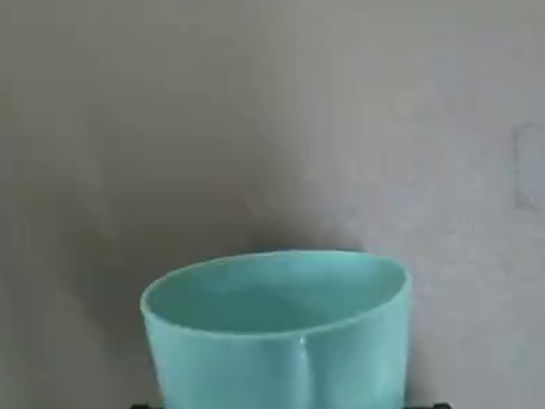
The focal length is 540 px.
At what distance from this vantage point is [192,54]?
7.32 inches

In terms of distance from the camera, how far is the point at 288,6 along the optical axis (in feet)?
0.60

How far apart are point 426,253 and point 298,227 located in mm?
44

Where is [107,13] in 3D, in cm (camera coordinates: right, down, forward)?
(-5.4, -6.2, 18.8)

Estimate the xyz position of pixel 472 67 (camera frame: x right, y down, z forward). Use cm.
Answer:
(6.7, -4.6, 17.9)

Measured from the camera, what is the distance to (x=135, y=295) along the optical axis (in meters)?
0.18

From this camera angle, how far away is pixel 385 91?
18.1 cm

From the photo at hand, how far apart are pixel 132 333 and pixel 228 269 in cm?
5.1

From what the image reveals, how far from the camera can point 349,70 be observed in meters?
0.18

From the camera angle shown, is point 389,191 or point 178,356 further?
point 389,191

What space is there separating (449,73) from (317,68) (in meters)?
0.04

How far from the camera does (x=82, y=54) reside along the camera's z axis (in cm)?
18.9

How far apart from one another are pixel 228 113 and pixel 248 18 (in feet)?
0.10

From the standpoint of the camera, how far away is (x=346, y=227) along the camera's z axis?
0.18 metres

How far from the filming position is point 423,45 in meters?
0.18

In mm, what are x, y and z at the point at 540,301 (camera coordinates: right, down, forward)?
(92, 33, 175)

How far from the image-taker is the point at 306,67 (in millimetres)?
183

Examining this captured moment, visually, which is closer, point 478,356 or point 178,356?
point 178,356

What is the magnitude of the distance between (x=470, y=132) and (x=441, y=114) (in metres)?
0.01

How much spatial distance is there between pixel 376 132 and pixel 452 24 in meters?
0.04
